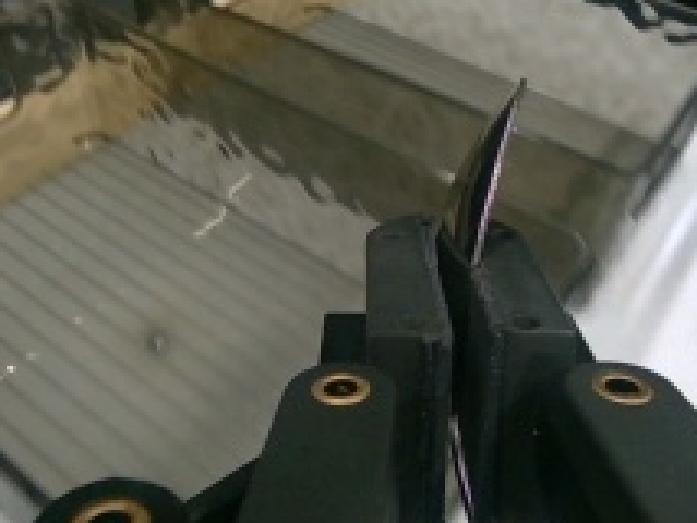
So how much further back is the spot at pixel column 633, row 174 than the spot at pixel column 361, row 436, then?
17.8 cm
So how far is the spot at pixel column 312, row 321 from the spot at pixel column 253, row 269?
3.8 cm
Estimate the camera's range to the spot at pixel column 528, row 465.
7.9 cm
Could you estimate how far the spot at pixel column 253, row 269 is from the camera?
30.7 cm
How much distance lies between the spot at pixel column 132, row 83 and the spot at pixel column 528, row 465, point to point?
29.2 cm
How far into the scene is the spot at pixel column 122, row 246, counting from the camera?
31.3 cm
In this picture, how far from the camera is the spot at pixel column 312, row 321?
28.9 cm
